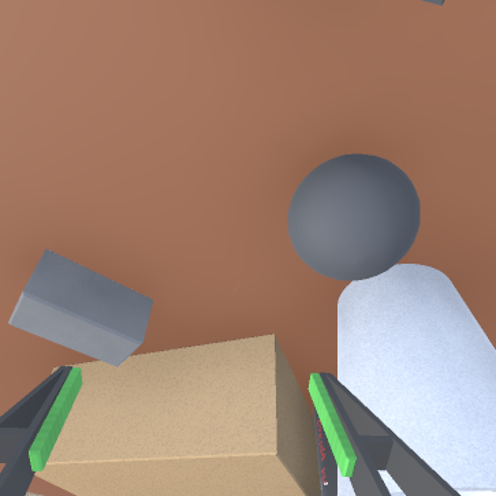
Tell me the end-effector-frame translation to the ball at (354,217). 4.4 centimeters to the right, 4.4 centimeters up and 1.2 centimeters forward in the gripper frame.
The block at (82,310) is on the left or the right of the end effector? Confirmed: left.
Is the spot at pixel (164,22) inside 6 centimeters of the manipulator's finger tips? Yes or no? No.
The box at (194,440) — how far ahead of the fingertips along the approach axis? Around 4.8 centimeters to go.
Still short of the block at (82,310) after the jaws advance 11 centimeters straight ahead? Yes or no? No.
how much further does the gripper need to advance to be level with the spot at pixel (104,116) Something like 4.8 centimeters.
